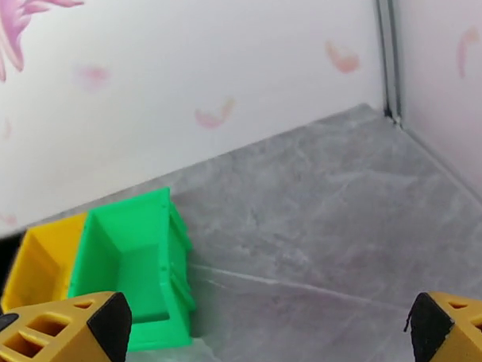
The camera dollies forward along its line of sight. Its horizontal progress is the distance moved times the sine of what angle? 52 deg
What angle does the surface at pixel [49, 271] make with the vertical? 3 deg
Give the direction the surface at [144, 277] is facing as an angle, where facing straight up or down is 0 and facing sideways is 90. 1 deg
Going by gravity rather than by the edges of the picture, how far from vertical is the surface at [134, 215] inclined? 4 deg
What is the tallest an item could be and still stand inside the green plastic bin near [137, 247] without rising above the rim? 3.0 in
